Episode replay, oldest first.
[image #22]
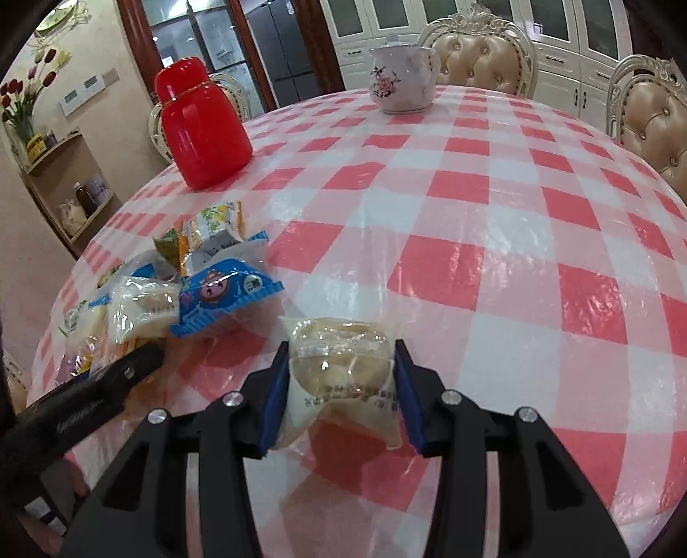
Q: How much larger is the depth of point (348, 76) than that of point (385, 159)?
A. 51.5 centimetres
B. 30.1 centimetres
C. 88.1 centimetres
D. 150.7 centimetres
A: D
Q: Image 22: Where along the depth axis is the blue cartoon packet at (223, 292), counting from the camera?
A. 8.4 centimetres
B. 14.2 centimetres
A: B
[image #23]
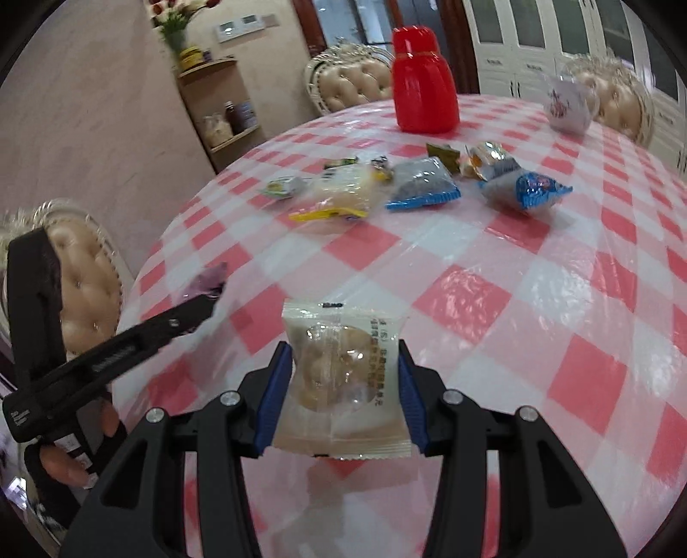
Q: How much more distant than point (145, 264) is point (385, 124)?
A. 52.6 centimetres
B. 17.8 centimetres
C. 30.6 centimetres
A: B
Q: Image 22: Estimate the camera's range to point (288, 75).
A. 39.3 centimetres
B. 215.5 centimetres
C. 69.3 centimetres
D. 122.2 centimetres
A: B
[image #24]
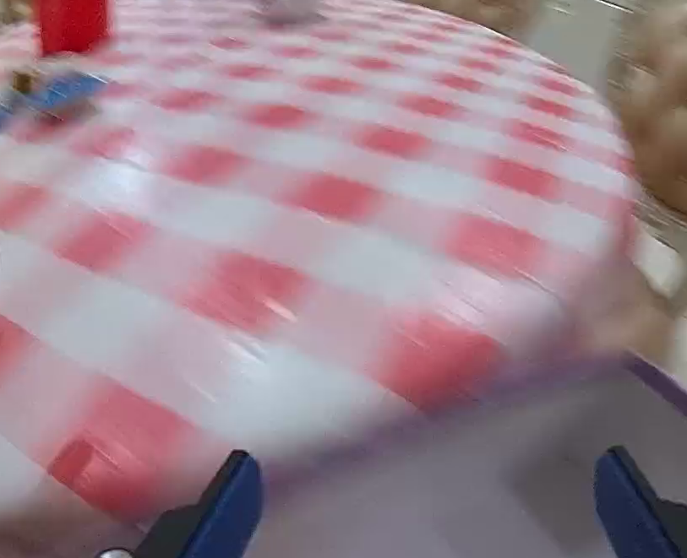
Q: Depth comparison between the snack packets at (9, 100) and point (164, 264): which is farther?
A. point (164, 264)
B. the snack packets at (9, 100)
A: B
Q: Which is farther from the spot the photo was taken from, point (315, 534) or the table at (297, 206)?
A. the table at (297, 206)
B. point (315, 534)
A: A
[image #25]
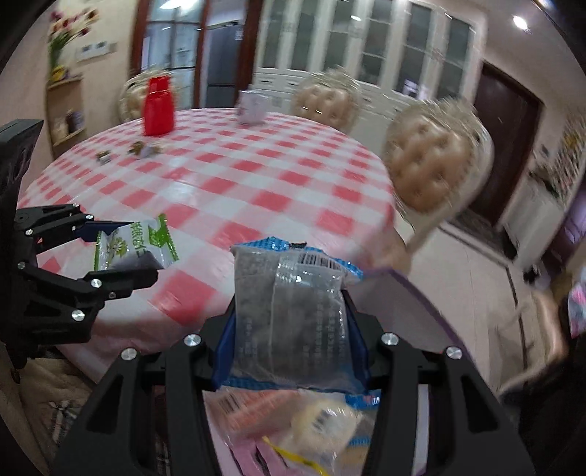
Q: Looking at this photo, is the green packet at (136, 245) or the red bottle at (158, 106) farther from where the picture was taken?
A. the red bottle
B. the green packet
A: A
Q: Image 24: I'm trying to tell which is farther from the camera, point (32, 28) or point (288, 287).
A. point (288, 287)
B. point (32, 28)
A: B
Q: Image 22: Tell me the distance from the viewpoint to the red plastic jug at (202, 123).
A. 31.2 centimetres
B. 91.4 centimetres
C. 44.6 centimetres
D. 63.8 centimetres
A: A
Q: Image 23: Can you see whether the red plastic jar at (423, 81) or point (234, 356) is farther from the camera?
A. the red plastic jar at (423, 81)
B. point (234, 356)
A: A
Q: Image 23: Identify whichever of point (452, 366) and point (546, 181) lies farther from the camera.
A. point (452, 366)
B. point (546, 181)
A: B
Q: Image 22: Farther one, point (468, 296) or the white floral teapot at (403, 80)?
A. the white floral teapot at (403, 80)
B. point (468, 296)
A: A
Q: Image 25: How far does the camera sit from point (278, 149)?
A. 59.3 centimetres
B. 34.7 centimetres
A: A
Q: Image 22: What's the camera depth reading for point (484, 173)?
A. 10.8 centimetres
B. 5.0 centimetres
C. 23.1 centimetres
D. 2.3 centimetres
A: C
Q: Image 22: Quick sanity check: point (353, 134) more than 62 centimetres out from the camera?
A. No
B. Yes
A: A
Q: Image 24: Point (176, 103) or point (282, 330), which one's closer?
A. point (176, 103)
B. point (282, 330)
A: B
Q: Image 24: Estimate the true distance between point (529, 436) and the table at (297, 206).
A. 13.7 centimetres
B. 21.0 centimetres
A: B
